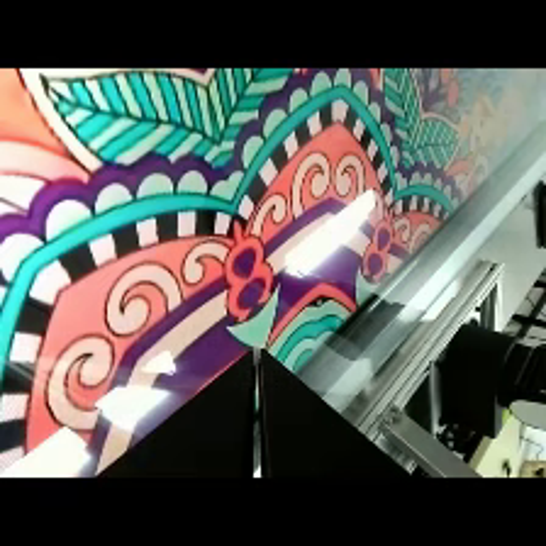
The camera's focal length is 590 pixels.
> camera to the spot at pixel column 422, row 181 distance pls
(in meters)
0.666 m.
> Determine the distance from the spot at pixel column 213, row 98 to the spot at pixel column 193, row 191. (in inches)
2.4 in.
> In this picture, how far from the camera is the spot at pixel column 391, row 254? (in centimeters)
64.5 cm.
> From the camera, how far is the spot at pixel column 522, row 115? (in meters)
0.858 m.
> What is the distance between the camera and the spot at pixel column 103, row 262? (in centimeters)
34.8 cm.
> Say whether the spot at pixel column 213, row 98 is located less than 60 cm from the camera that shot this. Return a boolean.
True
